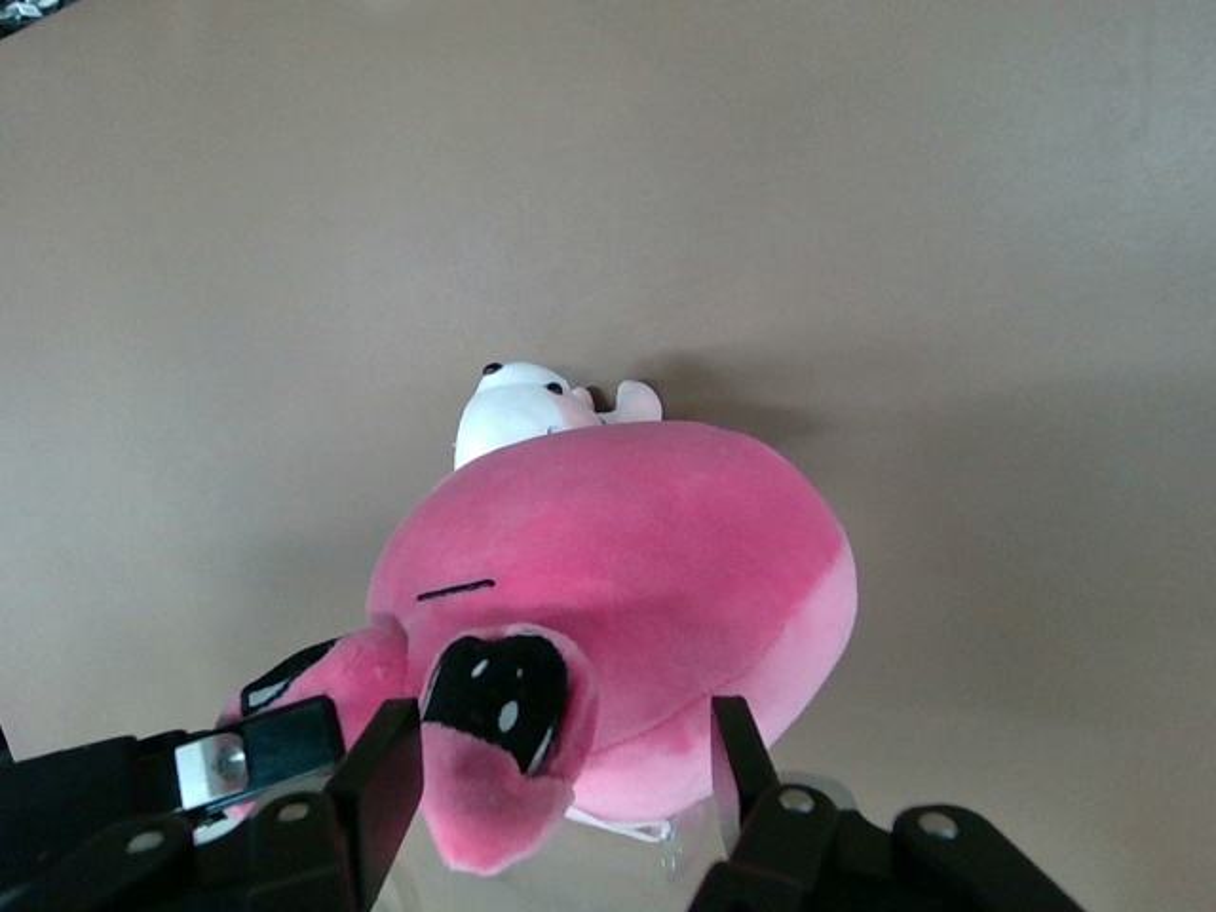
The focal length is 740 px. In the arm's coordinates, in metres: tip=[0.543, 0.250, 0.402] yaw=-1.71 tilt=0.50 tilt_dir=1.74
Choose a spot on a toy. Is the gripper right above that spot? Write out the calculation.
Toy: pixel (597, 578)
Where the gripper would land: (564, 726)
Error right in the image ≈ -0.012 m (as if seen from straight overhead; perspective puts the point's pixel right of the landing spot)
Error up in the image ≈ 0.018 m
Image right, in the arm's axes = (cos(yaw), sin(yaw)) = (cos(-1.71), sin(-1.71)) = (-0.139, -0.990)
Image up, in the arm's axes = (-sin(yaw), cos(yaw)) = (0.990, -0.139)
Move = error right × image right + error up × image up = -0.012 × (-0.139, -0.990) + 0.018 × (0.990, -0.139) = (0.019, 0.009) m
Target = tip + move = (0.543, 0.250) + (0.019, 0.009) = (0.562, 0.259) m
Length of the move = √(0.019² + 0.009²) = 0.021 m
Lined up (within 0.02 m)? 0.021 ≥ 0.02, so no
